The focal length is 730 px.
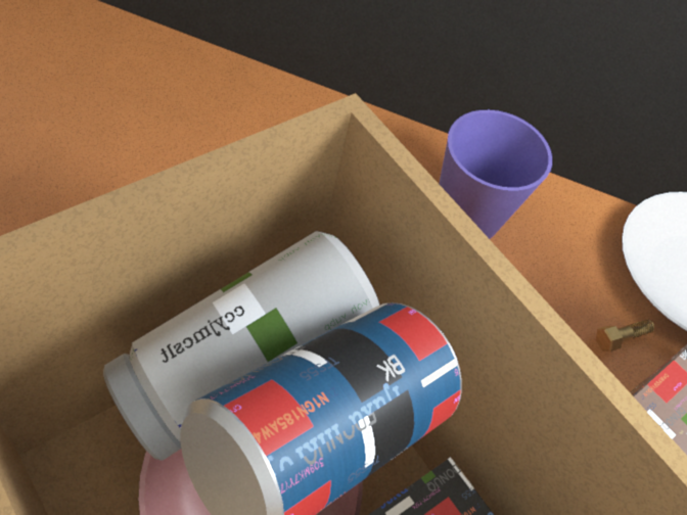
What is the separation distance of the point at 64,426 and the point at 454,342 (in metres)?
0.274

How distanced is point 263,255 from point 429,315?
11.9 centimetres

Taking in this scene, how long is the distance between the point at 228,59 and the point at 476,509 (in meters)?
0.507

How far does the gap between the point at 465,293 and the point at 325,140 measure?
11.8 cm

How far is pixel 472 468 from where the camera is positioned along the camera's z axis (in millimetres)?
473

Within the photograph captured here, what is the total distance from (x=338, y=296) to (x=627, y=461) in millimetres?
157

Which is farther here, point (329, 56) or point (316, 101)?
point (329, 56)

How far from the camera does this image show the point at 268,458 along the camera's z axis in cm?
27.3

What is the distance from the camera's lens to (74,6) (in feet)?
2.451

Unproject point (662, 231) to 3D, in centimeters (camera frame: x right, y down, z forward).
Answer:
(29.7, -2.4, 68.9)

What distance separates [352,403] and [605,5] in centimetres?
64.6

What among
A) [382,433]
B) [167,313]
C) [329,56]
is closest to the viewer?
[382,433]

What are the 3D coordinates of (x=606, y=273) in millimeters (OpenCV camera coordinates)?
(235, 14, 660)

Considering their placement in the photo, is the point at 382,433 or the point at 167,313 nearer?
the point at 382,433

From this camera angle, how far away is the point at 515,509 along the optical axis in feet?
1.474

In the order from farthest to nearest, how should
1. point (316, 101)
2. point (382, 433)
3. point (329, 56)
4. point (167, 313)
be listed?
point (329, 56), point (316, 101), point (167, 313), point (382, 433)

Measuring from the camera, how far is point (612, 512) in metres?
0.369

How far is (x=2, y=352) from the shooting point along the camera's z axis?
383mm

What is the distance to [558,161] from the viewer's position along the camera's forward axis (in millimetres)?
969

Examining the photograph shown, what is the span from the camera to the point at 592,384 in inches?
13.40

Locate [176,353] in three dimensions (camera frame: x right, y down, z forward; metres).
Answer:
(-0.083, 0.048, 0.360)

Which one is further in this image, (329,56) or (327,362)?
(329,56)

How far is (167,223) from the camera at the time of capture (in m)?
0.385
